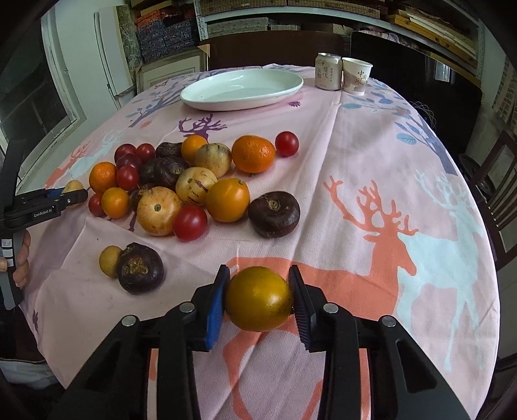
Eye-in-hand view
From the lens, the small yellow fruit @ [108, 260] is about five inches away.
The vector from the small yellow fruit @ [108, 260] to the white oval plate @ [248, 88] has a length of seventeen inches.
